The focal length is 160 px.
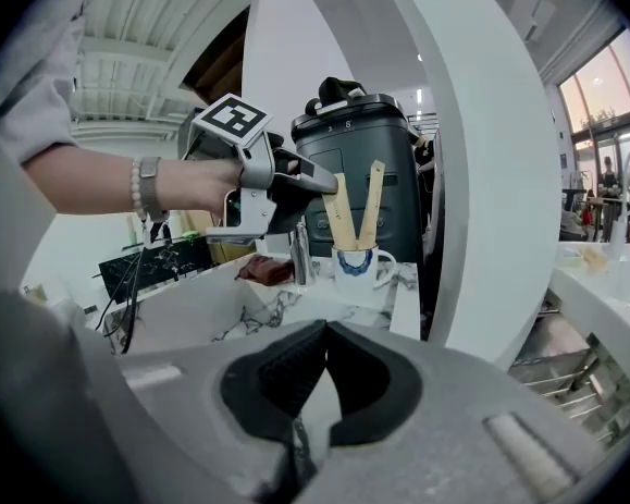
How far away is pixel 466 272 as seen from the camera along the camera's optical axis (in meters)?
0.240

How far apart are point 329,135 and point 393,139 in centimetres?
26.1

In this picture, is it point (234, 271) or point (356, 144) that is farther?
point (356, 144)

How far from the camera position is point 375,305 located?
0.253m

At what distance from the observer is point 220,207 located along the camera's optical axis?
15.1 cm

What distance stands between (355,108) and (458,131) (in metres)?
0.442

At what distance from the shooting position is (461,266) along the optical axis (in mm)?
256

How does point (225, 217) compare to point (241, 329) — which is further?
point (241, 329)

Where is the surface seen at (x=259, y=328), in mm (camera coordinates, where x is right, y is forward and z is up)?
(-154, 428, -212)

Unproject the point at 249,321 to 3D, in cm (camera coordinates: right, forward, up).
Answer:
(-19.1, 45.2, -20.5)

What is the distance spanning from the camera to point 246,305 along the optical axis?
1.509 feet

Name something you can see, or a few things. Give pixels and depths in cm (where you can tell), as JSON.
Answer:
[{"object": "wide white pillar", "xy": [483, 184]}, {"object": "beaded bracelet", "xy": [136, 186]}, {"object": "white cup", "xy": [354, 269], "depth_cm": 24.8}, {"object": "dark red cloth", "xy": [262, 269], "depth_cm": 38.4}]

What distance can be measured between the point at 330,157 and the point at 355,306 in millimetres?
591

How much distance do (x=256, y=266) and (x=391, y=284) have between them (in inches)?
12.32

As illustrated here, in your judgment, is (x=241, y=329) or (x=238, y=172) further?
(x=241, y=329)

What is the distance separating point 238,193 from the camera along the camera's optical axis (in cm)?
15.0

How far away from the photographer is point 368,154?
54.0 cm

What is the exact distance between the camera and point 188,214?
0.839 meters
